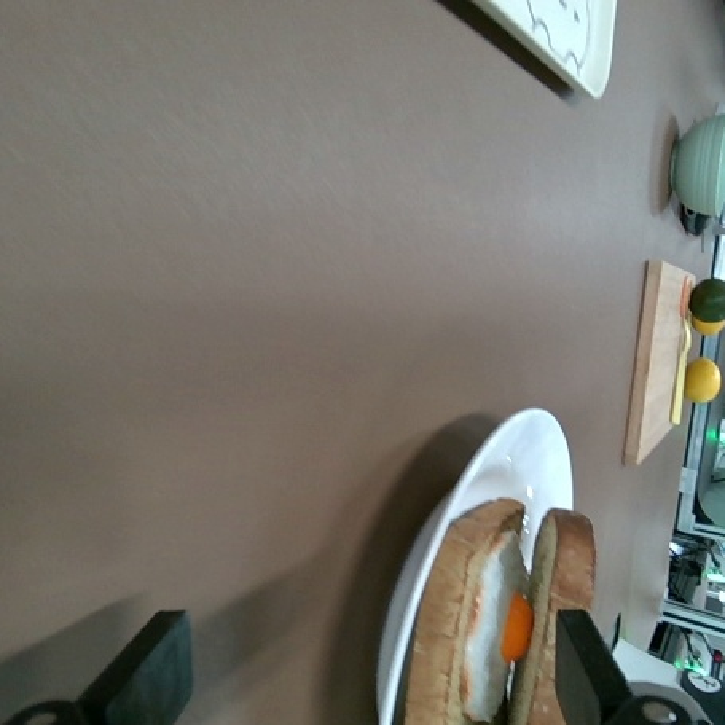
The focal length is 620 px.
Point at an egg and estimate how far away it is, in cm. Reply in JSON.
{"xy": [497, 612], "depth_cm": 28.3}
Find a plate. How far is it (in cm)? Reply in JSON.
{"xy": [523, 462], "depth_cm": 33.9}
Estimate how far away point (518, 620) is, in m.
0.293
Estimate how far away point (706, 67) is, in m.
0.888
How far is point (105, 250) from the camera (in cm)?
13.7
